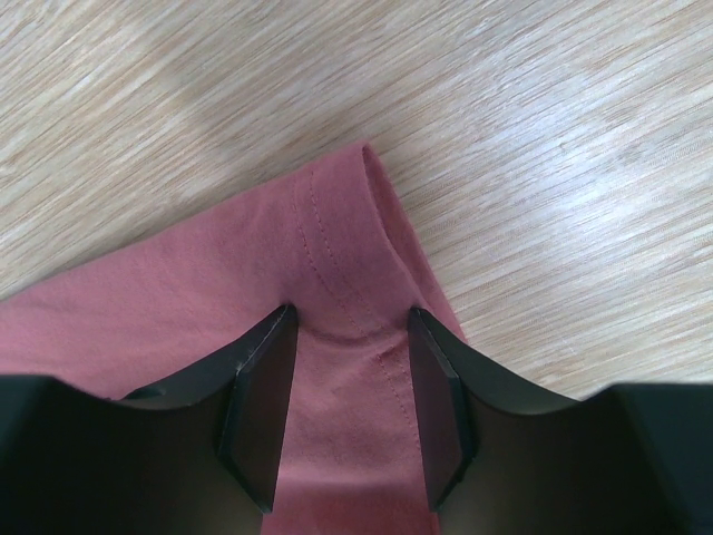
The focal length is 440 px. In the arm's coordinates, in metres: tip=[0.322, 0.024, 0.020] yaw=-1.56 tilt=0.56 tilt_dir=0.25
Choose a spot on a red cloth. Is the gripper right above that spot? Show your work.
Red cloth: at (320, 240)
Spot straight below the gripper: (350, 317)
Offset right in the image: about -0.010 m
Offset up in the image: about 0.028 m
Image right, in the arm's axes = (cos(yaw), sin(yaw)) = (cos(-1.56), sin(-1.56)) = (0.011, -1.000)
Image up, in the arm's axes = (-sin(yaw), cos(yaw)) = (1.000, 0.011)
Move = offset right * image right + offset up * image up = -0.010 * (0.011, -1.000) + 0.028 * (1.000, 0.011) = (0.028, 0.010) m
Target = tip + move = (0.322, 0.024) + (0.028, 0.010) = (0.350, 0.034) m
Distance to move = sqrt(0.028^2 + 0.010^2) = 0.030 m
Lined up (within 0.02 m)? 0.030 >= 0.02, so no
